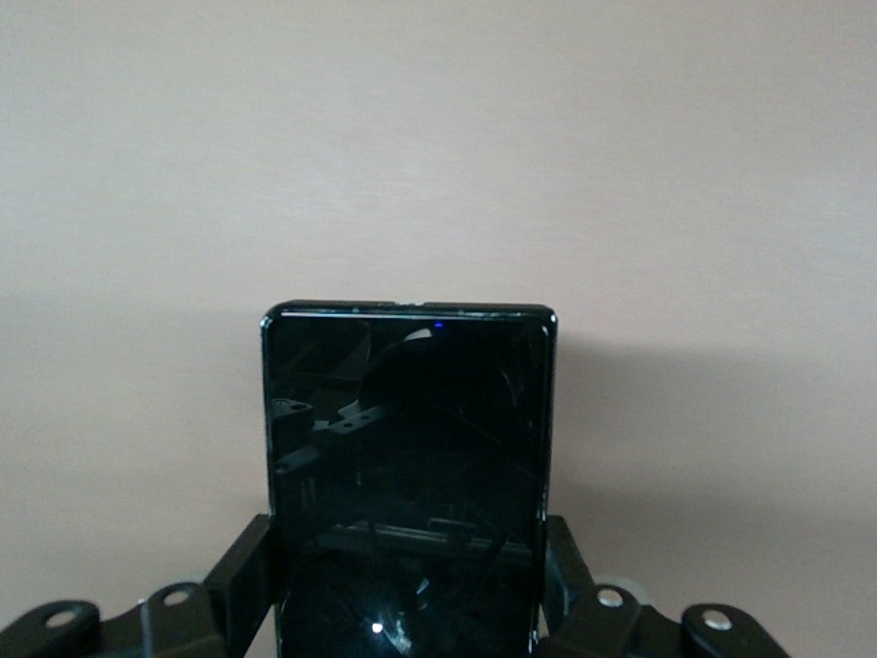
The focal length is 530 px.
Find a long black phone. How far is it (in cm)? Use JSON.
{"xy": [409, 410], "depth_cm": 12.5}
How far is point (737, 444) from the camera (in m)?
0.203
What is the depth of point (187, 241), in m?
0.197
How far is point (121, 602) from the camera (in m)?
0.213
